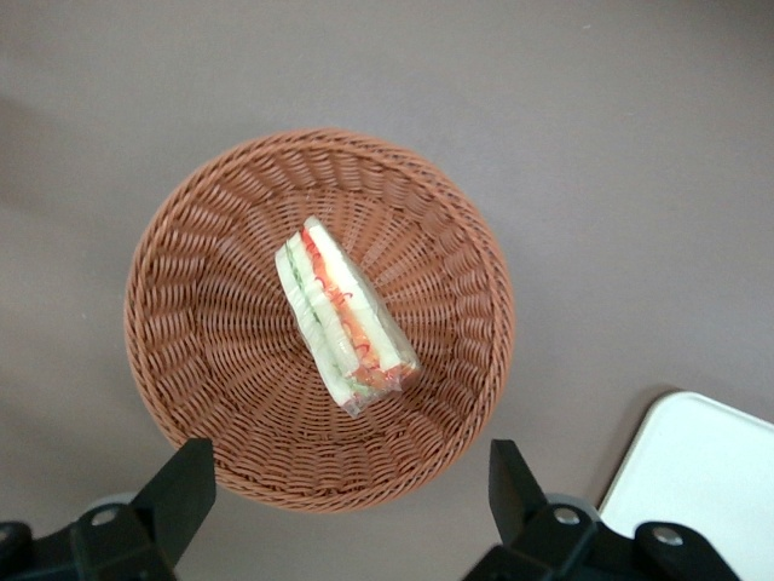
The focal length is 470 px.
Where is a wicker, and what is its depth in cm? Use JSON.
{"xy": [224, 369], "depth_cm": 39.8}
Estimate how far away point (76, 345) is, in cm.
40.3
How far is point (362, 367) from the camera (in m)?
0.281
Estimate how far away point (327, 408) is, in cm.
40.0
